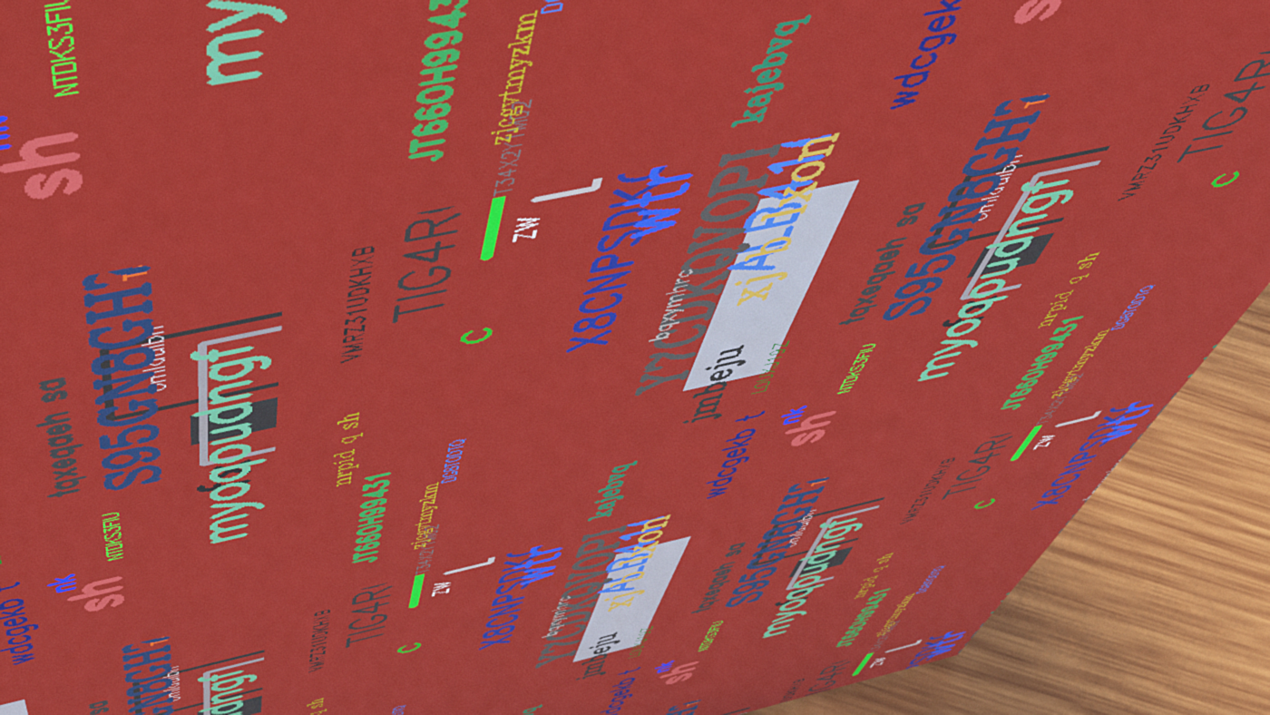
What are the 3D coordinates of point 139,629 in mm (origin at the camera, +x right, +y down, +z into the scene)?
(-65, 35, 282)

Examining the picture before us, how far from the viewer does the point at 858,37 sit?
20.9 cm

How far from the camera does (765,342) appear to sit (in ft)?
0.870

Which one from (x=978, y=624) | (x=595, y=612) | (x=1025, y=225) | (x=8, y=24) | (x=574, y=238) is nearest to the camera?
(x=8, y=24)

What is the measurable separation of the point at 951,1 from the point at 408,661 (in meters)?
0.157

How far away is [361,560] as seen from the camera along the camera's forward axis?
0.285 m

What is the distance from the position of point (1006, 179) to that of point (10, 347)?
0.111 metres

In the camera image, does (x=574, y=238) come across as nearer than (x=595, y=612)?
Yes

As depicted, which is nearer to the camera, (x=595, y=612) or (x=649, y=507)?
(x=649, y=507)

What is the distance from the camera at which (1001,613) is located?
438 mm

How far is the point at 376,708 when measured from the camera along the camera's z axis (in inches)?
13.47

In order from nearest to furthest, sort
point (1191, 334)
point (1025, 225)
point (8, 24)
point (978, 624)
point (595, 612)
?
point (8, 24), point (1025, 225), point (1191, 334), point (595, 612), point (978, 624)

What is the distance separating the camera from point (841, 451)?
308 mm

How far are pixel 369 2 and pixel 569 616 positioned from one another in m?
0.170

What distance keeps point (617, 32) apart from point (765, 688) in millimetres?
233

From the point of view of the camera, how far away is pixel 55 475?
0.235 metres

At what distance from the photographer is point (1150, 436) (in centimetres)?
46.4

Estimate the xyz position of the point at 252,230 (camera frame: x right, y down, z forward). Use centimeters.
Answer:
(-3.6, -1.2, 20.4)

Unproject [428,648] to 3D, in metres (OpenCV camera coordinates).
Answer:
(-0.031, 0.044, 0.325)

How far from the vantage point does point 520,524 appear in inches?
11.52

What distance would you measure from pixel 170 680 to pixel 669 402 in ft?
0.280

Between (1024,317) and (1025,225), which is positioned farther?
(1024,317)

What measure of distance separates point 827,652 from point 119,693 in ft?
0.479
